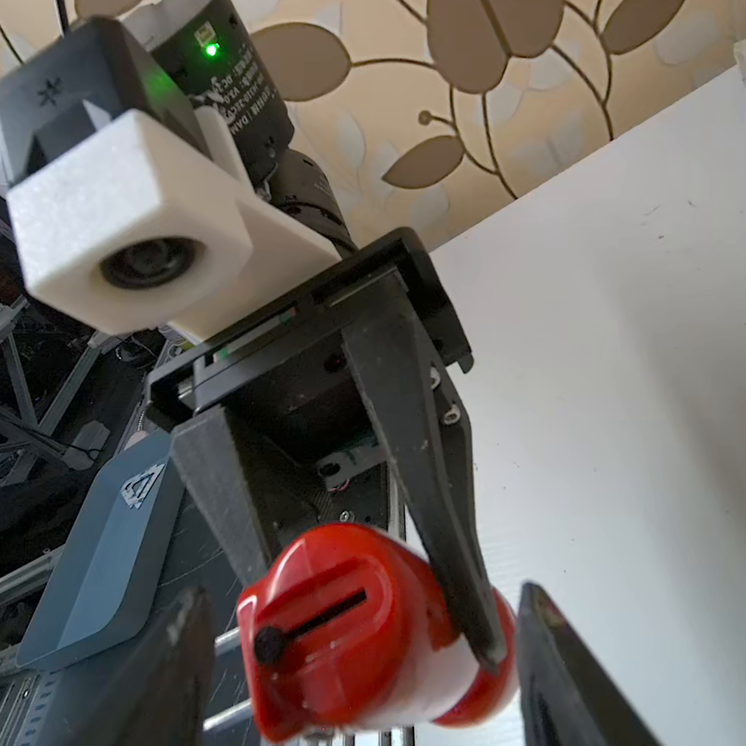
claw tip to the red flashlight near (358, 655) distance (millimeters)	10
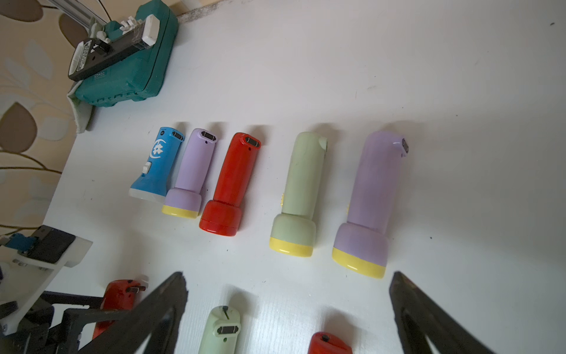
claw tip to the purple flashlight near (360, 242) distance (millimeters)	96
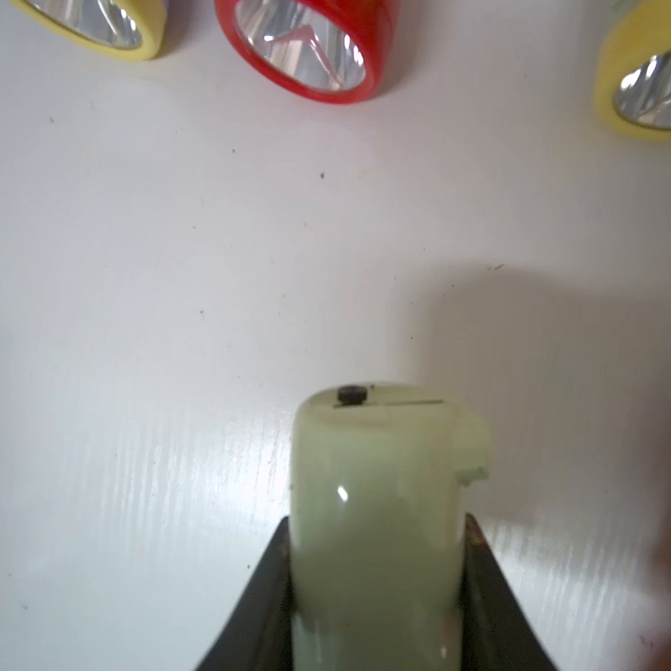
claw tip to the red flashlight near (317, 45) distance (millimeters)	131
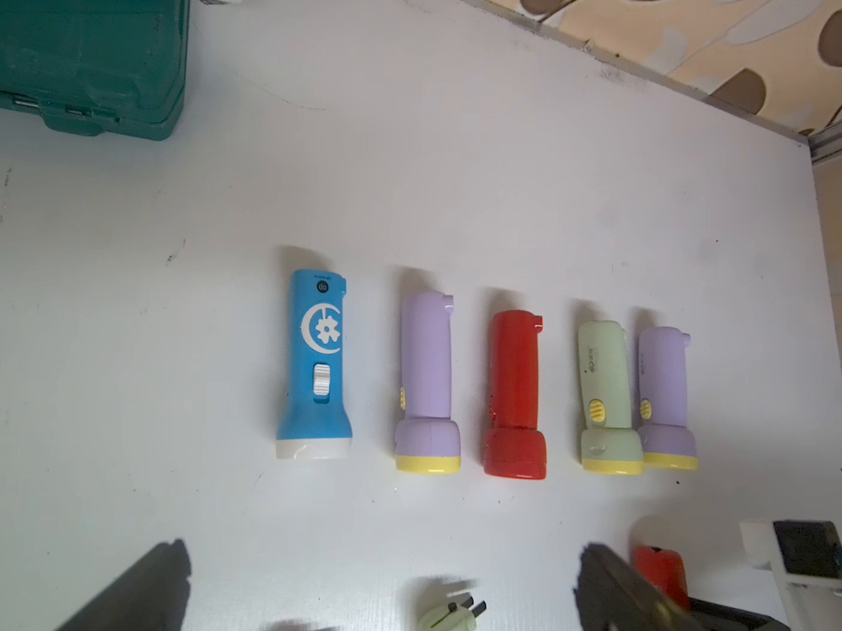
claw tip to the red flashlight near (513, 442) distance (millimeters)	222
